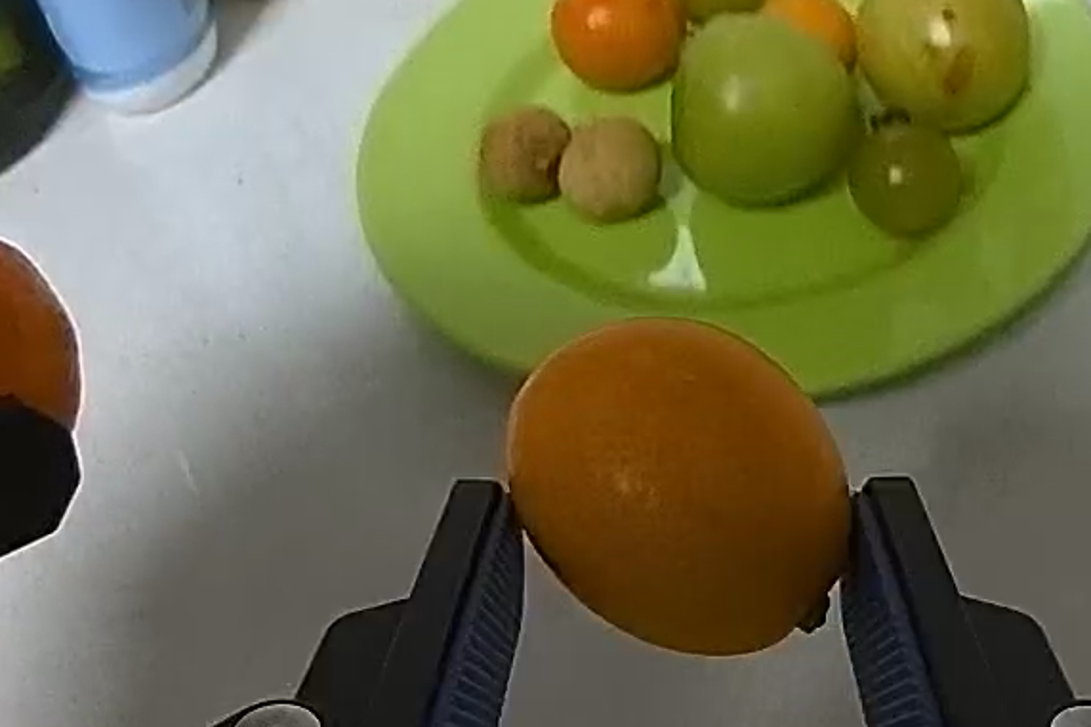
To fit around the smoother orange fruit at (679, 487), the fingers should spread 0.031 m.
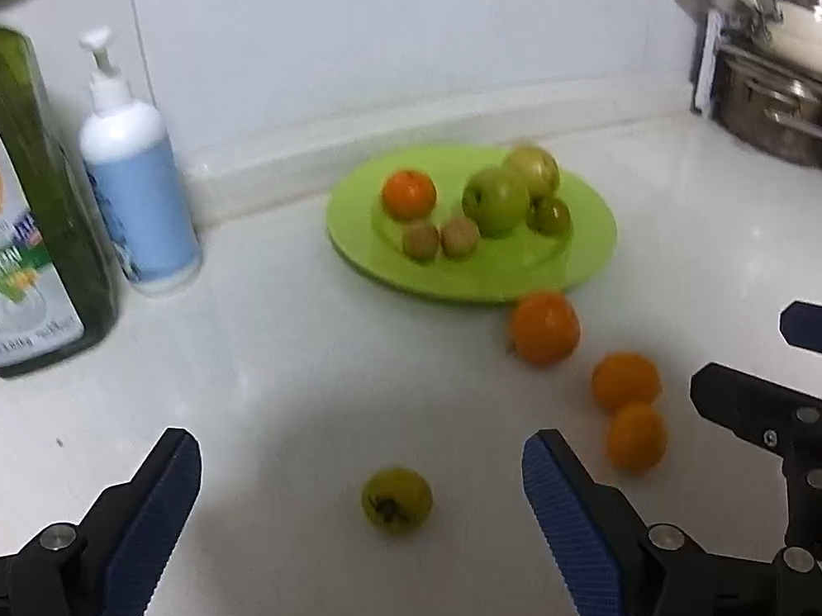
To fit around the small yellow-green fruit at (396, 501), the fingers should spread 0.029 m.
